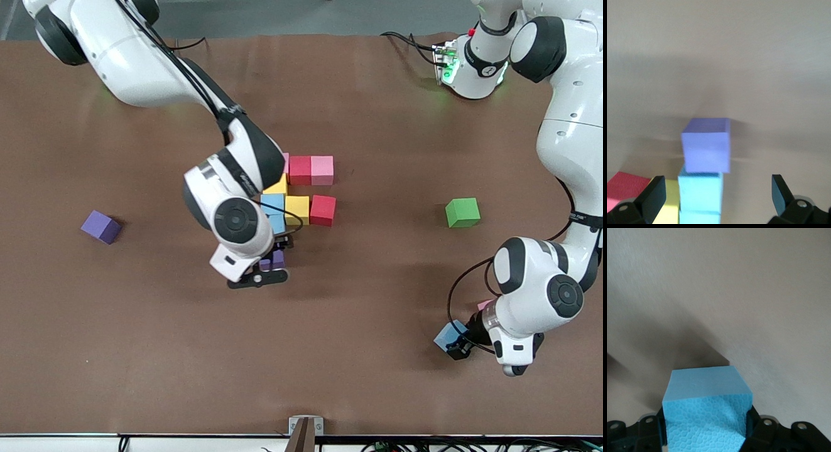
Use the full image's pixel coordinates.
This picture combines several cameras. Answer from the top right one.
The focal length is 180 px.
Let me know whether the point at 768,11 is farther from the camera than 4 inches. yes
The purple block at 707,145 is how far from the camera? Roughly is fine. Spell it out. nine inches
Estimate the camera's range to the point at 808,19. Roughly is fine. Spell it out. nine inches
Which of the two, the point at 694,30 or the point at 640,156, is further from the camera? the point at 640,156
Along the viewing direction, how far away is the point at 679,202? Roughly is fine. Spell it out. eleven inches
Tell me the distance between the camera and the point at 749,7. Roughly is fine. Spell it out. nine inches
